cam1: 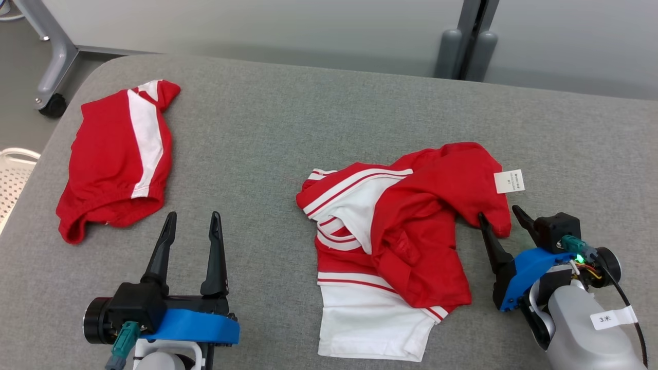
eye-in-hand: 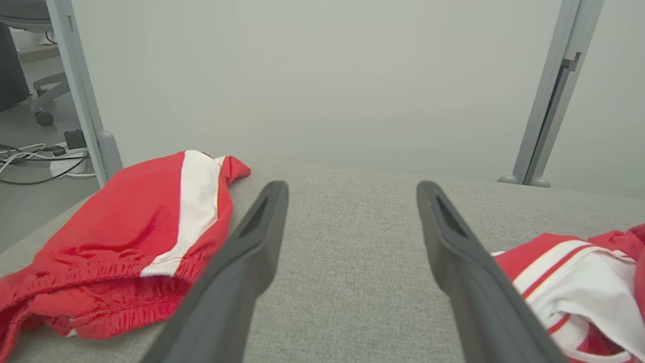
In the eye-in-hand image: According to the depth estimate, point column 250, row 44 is 67.4 centimetres from the camera.
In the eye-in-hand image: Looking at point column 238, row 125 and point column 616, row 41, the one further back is point column 238, row 125.
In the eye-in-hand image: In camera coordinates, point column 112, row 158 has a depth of 90.6 centimetres.
